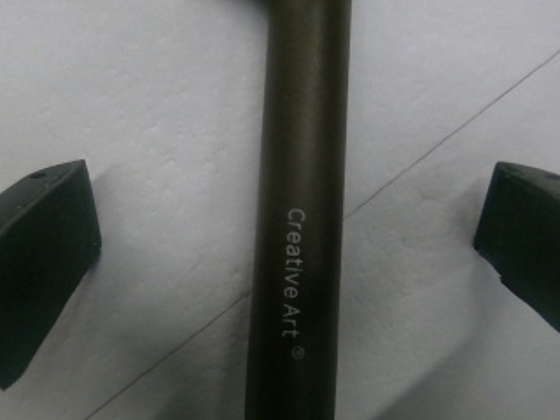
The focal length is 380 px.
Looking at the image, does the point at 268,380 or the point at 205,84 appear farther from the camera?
the point at 205,84

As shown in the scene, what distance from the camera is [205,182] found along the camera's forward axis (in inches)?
3.69

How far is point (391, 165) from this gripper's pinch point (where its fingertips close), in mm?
31

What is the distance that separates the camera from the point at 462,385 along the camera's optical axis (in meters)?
0.097

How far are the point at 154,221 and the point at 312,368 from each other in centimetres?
5.1

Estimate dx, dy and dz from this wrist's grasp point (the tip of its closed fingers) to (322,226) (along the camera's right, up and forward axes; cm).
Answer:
(0.8, -0.8, -3.6)

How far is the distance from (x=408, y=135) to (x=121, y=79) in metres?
0.073

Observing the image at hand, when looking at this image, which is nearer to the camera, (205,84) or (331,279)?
(331,279)

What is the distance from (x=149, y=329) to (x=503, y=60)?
4.43 inches

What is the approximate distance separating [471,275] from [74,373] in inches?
4.01

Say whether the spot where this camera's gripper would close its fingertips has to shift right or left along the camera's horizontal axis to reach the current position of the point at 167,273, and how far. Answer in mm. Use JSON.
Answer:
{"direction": "left", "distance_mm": 28}

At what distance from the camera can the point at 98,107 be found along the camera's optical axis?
9.2cm

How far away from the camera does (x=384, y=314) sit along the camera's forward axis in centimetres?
9.6

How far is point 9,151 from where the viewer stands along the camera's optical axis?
0.090 meters

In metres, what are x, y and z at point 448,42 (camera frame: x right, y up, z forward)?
(0.043, 0.043, 0.099)

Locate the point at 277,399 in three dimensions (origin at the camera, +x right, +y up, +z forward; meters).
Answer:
(-0.001, -0.034, 0.068)

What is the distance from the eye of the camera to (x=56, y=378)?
0.296 feet

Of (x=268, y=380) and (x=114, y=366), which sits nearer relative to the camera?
(x=268, y=380)

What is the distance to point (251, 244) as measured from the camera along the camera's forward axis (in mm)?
94

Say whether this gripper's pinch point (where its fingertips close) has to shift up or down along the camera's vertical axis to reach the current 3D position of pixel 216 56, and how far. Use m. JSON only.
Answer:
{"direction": "up", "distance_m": 0.034}

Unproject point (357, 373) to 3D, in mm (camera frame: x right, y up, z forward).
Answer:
(19, -41, 95)

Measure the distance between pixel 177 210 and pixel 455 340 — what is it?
0.077 metres

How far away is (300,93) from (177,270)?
51 mm

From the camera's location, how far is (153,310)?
92mm

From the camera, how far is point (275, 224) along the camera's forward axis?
74 mm
